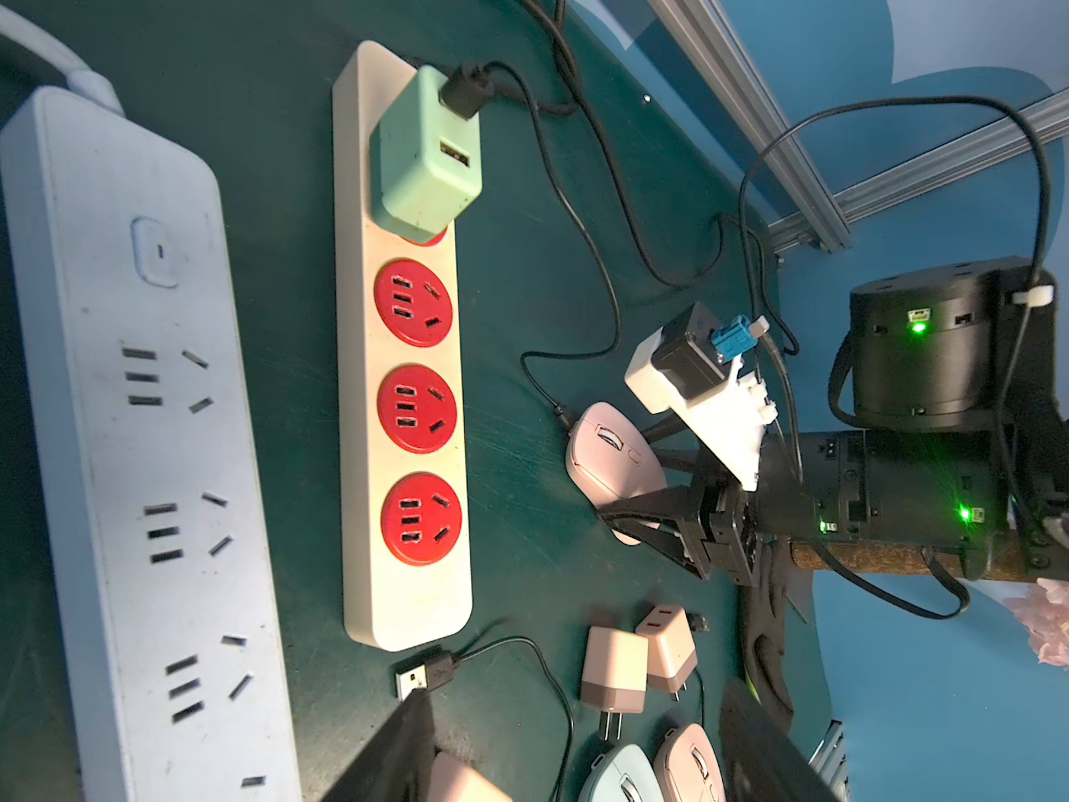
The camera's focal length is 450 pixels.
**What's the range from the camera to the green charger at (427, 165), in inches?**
Roughly 6.3 inches from the viewpoint.

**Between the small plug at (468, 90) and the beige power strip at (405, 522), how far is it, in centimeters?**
Somewhere around 15.2 centimeters.

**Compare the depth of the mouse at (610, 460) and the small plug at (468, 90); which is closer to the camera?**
The small plug is closest.

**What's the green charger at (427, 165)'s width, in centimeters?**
4.6 centimeters, roughly.

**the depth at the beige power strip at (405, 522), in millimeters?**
Roughly 182 millimeters from the viewpoint.

